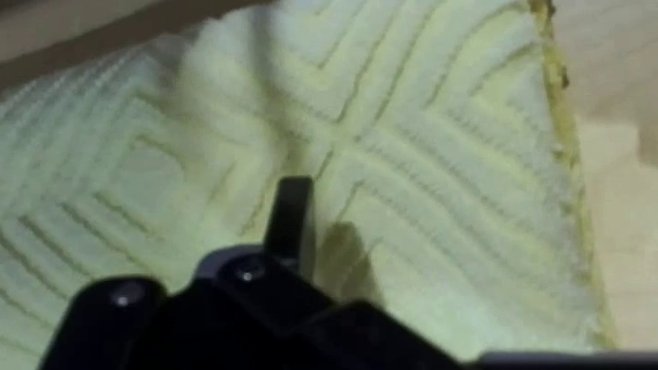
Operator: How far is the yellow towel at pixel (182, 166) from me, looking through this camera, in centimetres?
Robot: 19.3 cm.
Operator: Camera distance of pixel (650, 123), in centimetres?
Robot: 18.6 cm.
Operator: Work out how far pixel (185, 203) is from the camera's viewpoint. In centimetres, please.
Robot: 19.3 cm.
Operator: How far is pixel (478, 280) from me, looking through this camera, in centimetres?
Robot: 17.3 cm.
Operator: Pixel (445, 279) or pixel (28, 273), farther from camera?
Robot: Pixel (28, 273).
